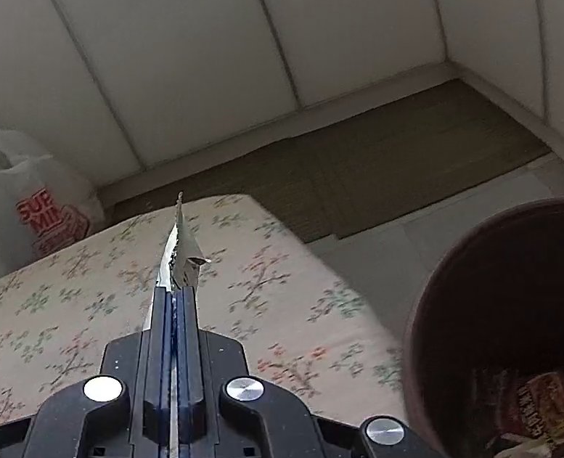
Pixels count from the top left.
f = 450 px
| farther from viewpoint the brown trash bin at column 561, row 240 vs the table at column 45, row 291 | table |
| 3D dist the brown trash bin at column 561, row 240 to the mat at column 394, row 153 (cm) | 63.3 |
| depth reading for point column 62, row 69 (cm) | 84.9 |
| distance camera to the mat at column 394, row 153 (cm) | 95.4 |
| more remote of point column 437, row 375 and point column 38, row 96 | point column 38, row 96 |
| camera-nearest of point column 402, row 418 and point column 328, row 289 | point column 402, row 418 |
